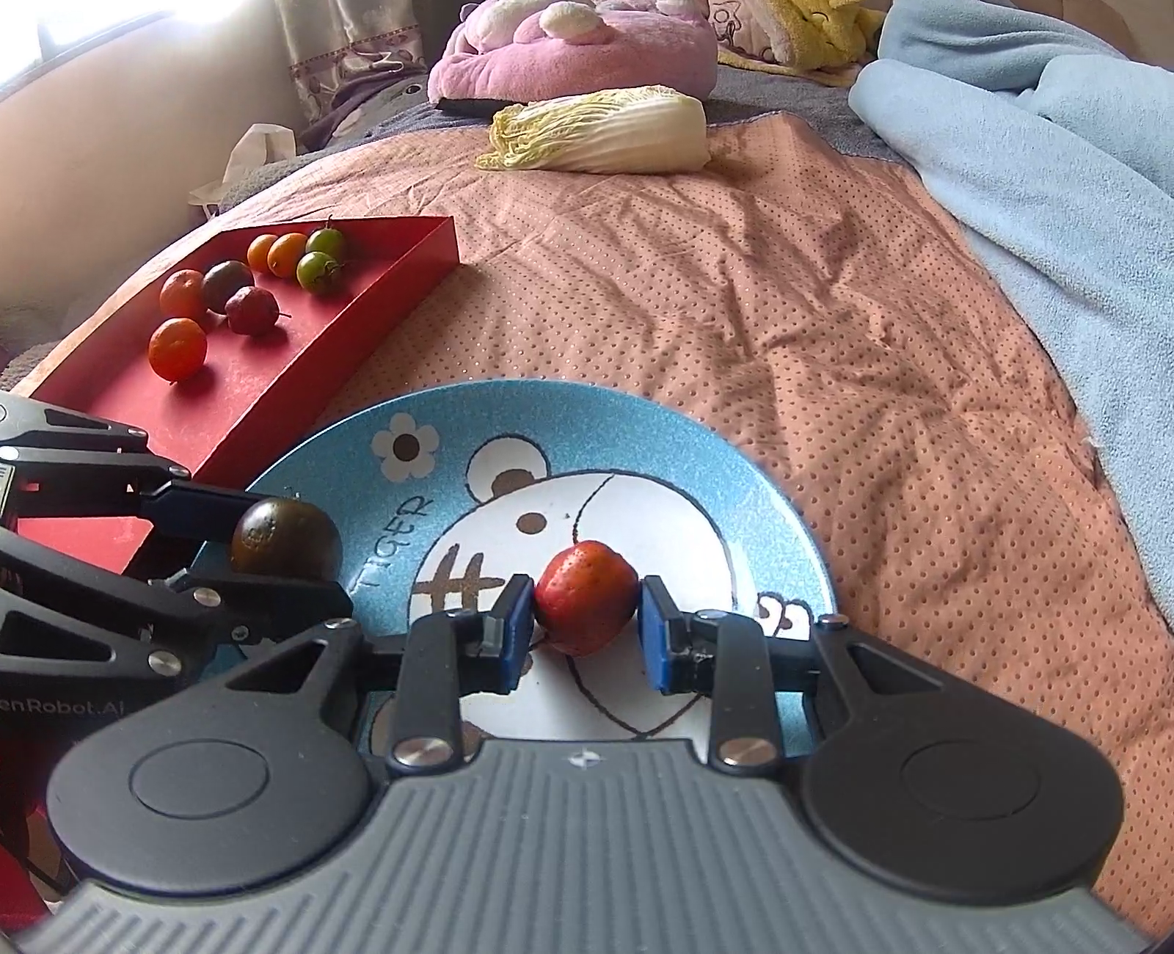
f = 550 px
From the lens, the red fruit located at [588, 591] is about 133 millimeters away.
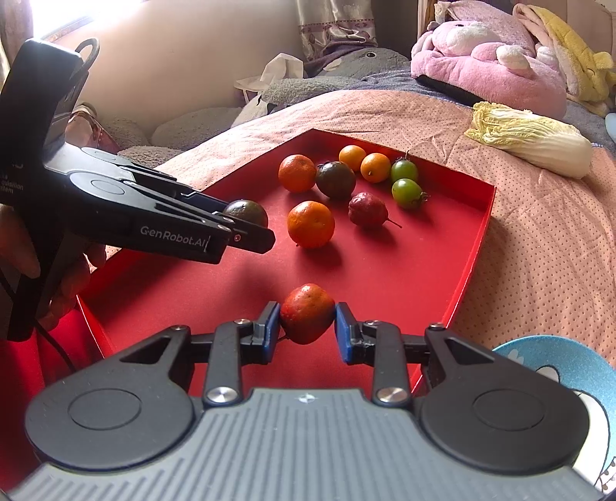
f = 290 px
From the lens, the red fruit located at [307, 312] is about 132 millimeters away.
